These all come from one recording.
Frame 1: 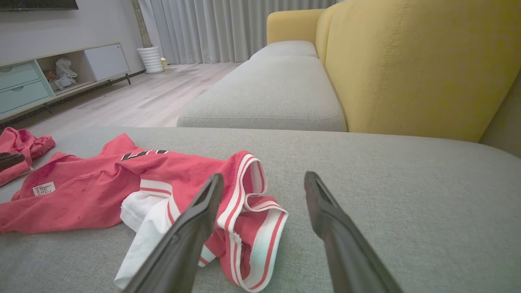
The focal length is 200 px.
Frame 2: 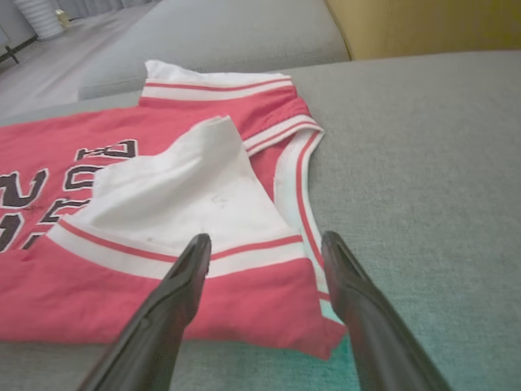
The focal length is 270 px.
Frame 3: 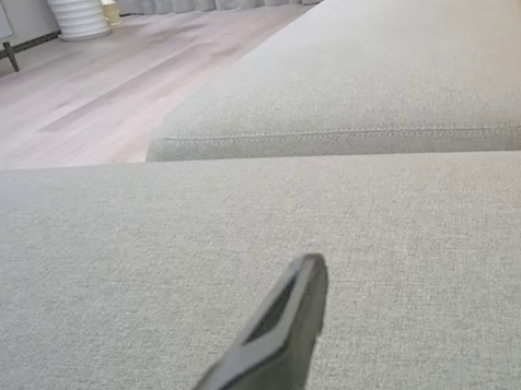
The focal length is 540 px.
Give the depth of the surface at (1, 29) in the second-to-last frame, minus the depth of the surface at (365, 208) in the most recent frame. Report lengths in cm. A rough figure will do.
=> 178 cm
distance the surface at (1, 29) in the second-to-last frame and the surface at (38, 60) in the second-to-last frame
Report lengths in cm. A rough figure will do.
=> 31 cm
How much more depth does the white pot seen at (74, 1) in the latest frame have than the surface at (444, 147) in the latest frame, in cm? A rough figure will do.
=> 301 cm
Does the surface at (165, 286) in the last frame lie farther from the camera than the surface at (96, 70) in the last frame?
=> no
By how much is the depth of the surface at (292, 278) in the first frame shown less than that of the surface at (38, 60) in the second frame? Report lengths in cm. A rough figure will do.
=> 210 cm
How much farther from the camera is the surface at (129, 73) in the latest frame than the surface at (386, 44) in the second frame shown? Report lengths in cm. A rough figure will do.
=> 226 cm
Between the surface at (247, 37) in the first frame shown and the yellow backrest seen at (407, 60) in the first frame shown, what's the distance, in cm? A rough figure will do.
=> 361 cm
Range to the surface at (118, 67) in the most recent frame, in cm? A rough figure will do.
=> 287 cm
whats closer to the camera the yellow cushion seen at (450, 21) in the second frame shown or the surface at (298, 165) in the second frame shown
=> the surface at (298, 165) in the second frame shown
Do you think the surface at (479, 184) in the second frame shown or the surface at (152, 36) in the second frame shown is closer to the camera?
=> the surface at (479, 184) in the second frame shown
